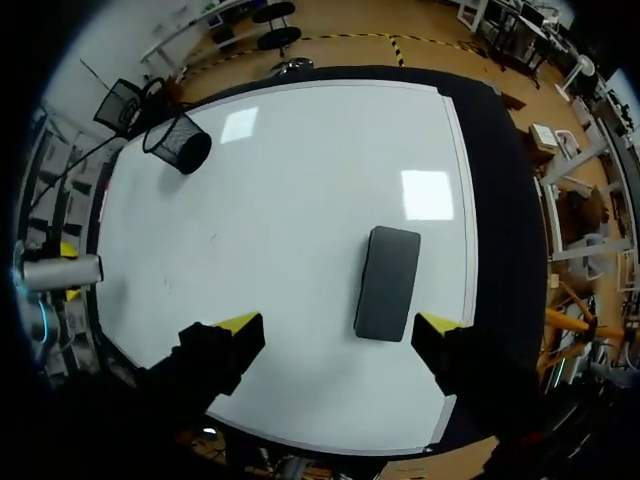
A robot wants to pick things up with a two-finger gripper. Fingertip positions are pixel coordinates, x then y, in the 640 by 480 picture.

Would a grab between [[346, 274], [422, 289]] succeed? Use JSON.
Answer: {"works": true}

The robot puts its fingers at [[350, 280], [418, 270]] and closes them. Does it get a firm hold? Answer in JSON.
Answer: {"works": true}

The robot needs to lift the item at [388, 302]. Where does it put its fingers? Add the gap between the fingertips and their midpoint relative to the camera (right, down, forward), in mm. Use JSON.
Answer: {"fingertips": [[352, 278], [416, 288]], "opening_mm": 71, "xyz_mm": [54, 46, 216]}

